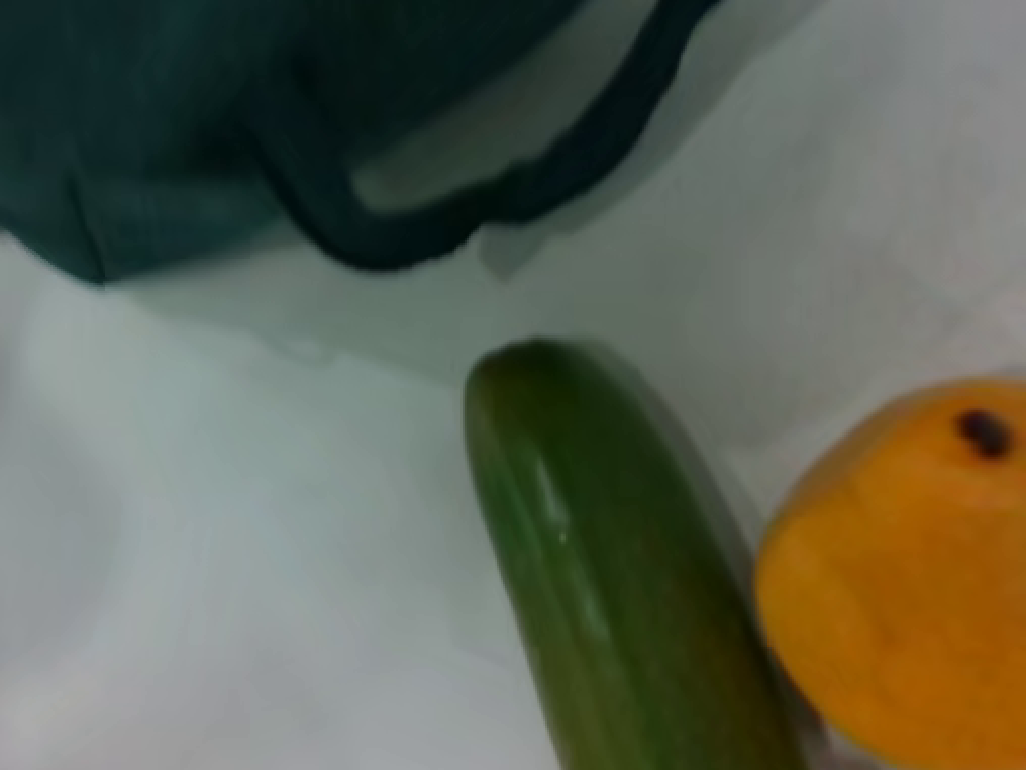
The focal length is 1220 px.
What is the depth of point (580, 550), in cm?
26.0
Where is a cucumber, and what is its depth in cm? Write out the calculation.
Position in the image: (673, 734)
Opposite edges: (523, 638), (729, 574)
Apparent size = sqrt((729 - 523)^2 + (638 - 574)^2) = 216 px
Physical size: about 4.6 cm
Depth = focal length * physical size / apparent size = 1220 * 4.6 / 216 = 26.0 cm
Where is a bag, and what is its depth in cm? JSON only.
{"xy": [140, 63], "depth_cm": 21.4}
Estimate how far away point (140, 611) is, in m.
0.347
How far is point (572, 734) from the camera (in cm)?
25.5
